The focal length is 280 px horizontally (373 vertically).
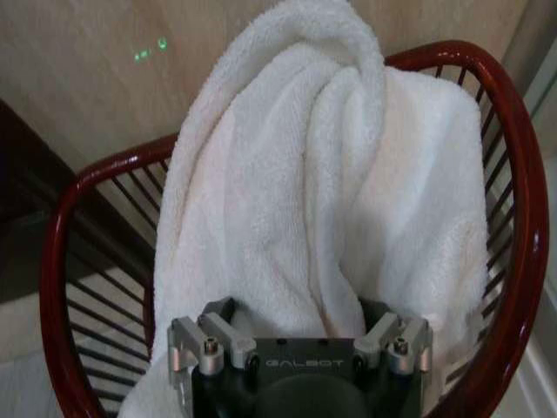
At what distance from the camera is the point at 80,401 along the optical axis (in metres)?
0.214

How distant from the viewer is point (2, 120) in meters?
0.253

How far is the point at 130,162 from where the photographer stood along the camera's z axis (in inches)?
10.74
